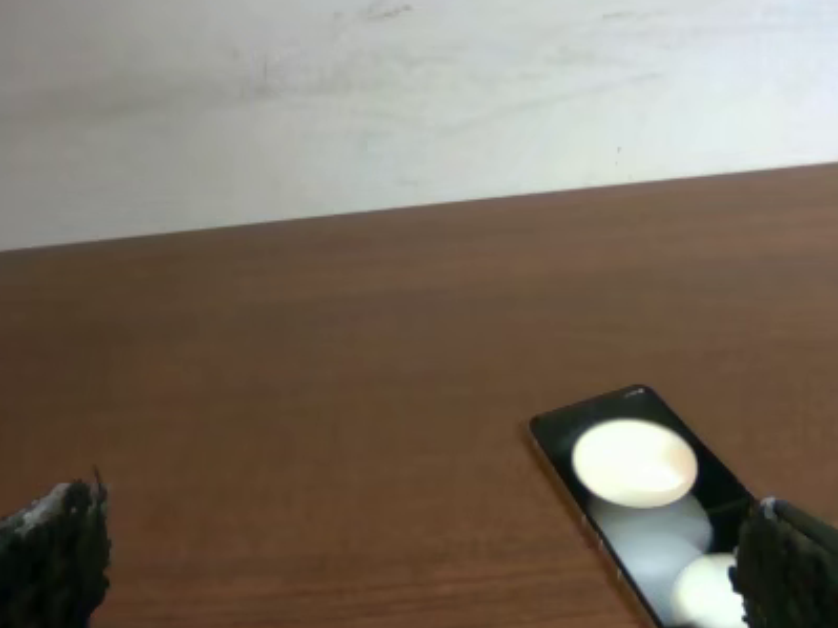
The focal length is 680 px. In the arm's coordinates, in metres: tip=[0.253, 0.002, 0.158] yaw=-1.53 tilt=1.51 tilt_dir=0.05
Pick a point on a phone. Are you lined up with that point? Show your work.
Phone: pixel (618, 446)
Going straight down, the gripper lands: below the picture
Offset right in the picture ≈ 0.069 m
Offset up in the picture ≈ 0.193 m
Picture right, in the arm's axes = (cos(yaw), sin(yaw)) = (cos(-1.53), sin(-1.53)) = (0.041, -0.999)
Picture up, in the arm's axes = (-sin(yaw), cos(yaw)) = (0.999, 0.041)
Move = offset right × picture right + offset up × picture up = 0.069 × (0.041, -0.999) + 0.193 × (0.999, 0.041) = (0.196, -0.061) m
Goal = tip + move = (0.253, 0.002) + (0.196, -0.061) = (0.449, -0.059) m
Distance to move = √(0.196² + (-0.061)²) = 0.205 m
Lined up (within 0.02 m)? 0.205 ≥ 0.02, so no
